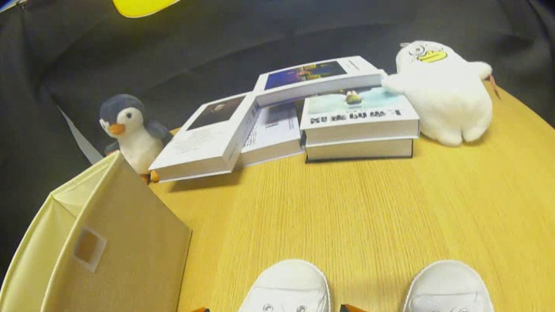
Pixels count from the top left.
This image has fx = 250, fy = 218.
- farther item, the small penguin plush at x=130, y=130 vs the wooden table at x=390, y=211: The small penguin plush.
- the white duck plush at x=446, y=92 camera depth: 30.0 centimetres.
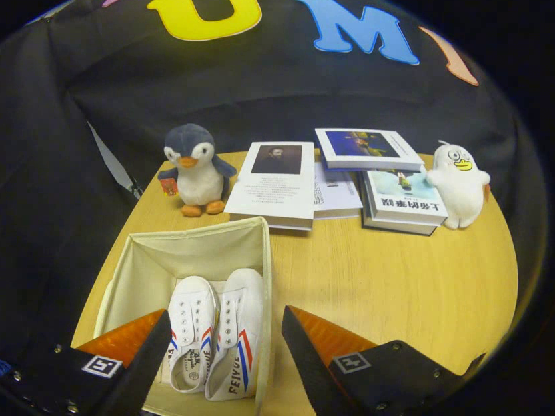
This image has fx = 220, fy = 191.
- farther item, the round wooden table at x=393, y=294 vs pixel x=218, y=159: Pixel x=218, y=159.
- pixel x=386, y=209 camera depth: 37.8 centimetres.
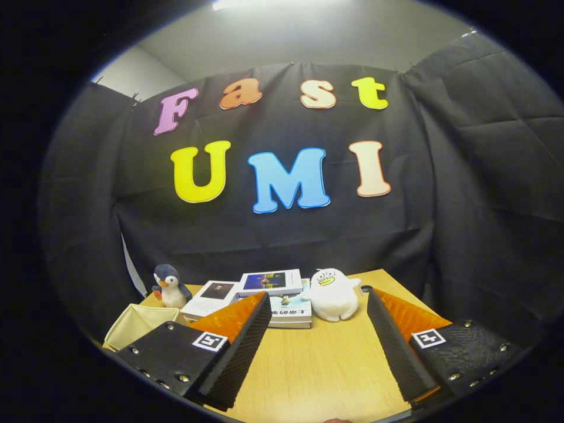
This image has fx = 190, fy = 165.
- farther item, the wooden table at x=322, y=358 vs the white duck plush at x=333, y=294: The white duck plush.
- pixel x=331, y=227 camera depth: 89.8 centimetres.
